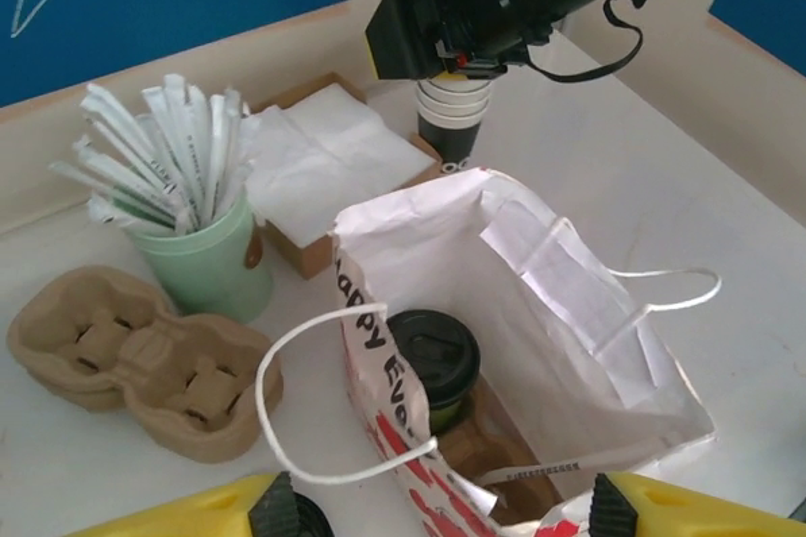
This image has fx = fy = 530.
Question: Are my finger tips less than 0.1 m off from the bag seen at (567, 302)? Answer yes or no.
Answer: no

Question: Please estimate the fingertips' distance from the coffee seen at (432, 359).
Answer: The fingertips are 321 mm from the coffee seen at (432, 359).

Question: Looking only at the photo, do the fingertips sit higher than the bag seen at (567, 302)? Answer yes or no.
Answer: No.

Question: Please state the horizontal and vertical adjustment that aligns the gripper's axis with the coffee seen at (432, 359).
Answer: In the gripper's frame, pointing the fingers straight at the coffee seen at (432, 359) calls for a shift of 4 mm to the left and 148 mm down.

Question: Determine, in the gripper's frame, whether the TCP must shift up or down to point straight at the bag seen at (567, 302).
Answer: In the end effector's frame, the vertical direction toward the bag seen at (567, 302) is down.

